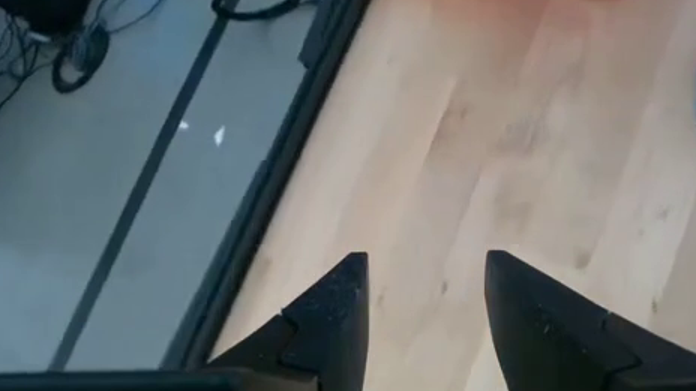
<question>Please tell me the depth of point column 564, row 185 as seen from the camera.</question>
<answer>0.34 m</answer>
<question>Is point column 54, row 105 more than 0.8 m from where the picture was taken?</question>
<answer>yes</answer>
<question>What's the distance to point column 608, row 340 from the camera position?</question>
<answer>0.06 m</answer>
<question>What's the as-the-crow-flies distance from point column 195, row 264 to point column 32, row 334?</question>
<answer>0.73 m</answer>
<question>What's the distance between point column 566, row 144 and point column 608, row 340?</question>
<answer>0.31 m</answer>
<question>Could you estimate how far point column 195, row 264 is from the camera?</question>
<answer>1.53 m</answer>
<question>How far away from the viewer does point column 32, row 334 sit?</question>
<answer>1.76 m</answer>
